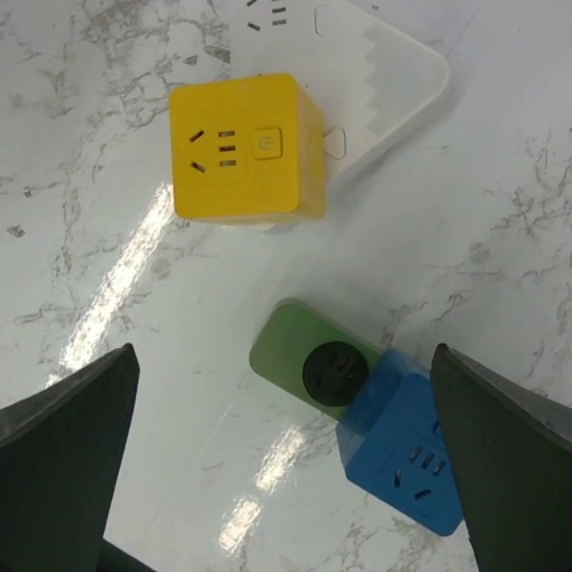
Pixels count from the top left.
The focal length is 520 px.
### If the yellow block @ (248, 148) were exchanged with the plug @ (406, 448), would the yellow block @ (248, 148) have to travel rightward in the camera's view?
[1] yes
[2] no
1

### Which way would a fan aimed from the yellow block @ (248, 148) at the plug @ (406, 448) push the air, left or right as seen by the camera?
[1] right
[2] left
1

